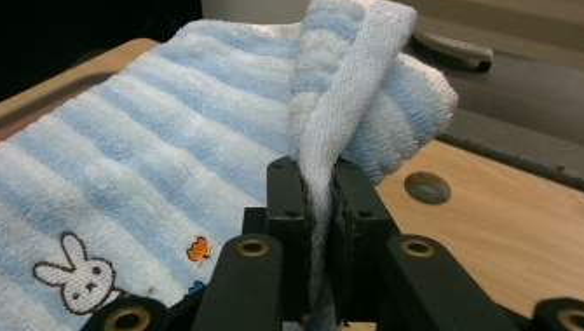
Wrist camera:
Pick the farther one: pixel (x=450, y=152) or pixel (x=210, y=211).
pixel (x=450, y=152)
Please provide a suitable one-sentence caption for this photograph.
A black robotic gripper pinches the edge of a striped towel above a wooden surface.
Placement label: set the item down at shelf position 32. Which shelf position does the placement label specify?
Shelf position 32.
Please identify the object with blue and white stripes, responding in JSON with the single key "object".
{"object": "towel"}
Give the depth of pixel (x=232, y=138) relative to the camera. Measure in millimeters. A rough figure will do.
149 mm
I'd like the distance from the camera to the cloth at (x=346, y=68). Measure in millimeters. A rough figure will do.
105 mm
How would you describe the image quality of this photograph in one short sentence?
The image is somewhat soft and grainy, although the main subjects remain clearly recognisable.
